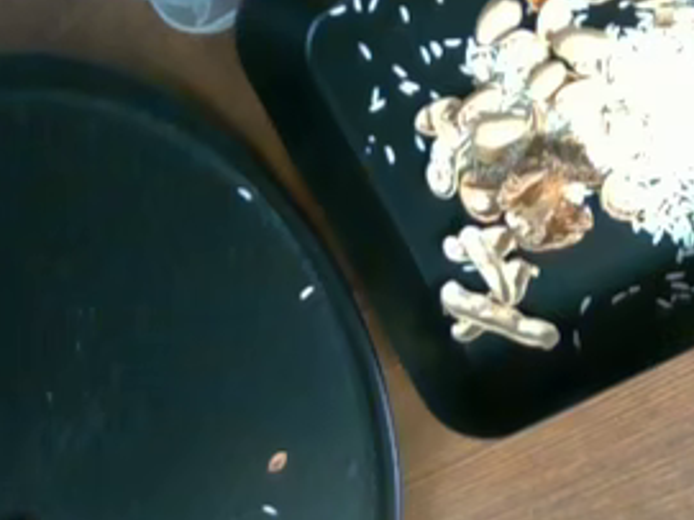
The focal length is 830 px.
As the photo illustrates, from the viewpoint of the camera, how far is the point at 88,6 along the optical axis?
0.384m

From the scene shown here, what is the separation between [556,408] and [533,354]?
0.029m

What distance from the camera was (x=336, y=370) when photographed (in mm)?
349

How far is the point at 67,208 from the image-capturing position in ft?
1.292

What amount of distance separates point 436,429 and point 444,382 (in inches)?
1.21

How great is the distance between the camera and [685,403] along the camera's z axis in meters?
0.299

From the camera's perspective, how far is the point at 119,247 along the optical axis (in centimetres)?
38.5

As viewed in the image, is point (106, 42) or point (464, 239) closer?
point (464, 239)

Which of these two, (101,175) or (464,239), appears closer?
(464,239)

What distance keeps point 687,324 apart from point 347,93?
0.160m

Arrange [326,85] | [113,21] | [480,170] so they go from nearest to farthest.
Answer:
[480,170] < [326,85] < [113,21]

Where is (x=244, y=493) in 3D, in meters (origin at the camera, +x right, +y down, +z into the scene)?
(-0.043, 0.103, 0.373)

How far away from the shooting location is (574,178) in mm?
292

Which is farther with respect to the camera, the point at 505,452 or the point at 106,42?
the point at 106,42

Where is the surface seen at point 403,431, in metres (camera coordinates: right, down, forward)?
(0.024, 0.071, 0.345)

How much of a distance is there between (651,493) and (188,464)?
0.201 metres

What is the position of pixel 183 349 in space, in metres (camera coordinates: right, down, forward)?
(-0.070, 0.040, 0.378)

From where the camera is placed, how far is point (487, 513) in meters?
0.334

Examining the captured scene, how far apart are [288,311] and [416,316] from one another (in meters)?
0.061

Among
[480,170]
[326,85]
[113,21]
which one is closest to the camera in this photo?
[480,170]

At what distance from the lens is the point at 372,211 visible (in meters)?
0.332

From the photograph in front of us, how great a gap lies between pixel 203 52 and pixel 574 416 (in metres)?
0.216

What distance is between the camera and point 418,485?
345 mm
